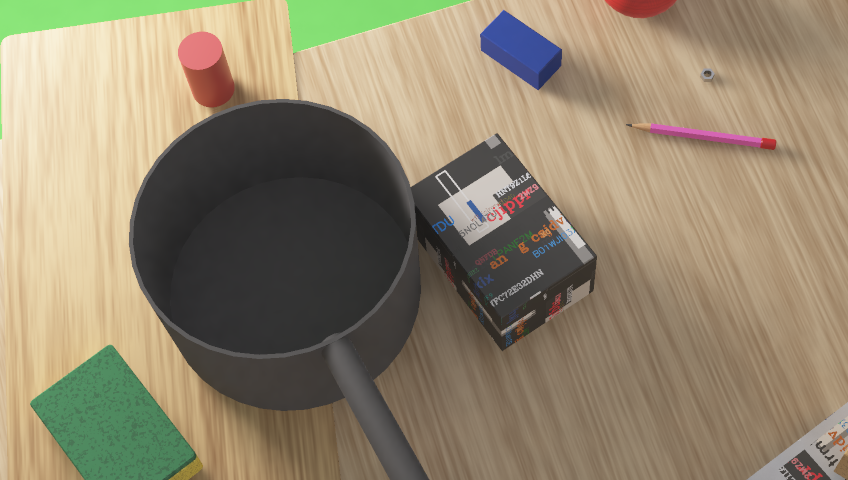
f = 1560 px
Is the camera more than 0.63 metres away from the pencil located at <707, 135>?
yes

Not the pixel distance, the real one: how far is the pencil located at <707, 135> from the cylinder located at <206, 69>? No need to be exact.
about 0.4 metres

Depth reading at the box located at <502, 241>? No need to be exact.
about 1.1 metres

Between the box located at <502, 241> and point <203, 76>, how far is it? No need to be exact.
about 0.3 metres

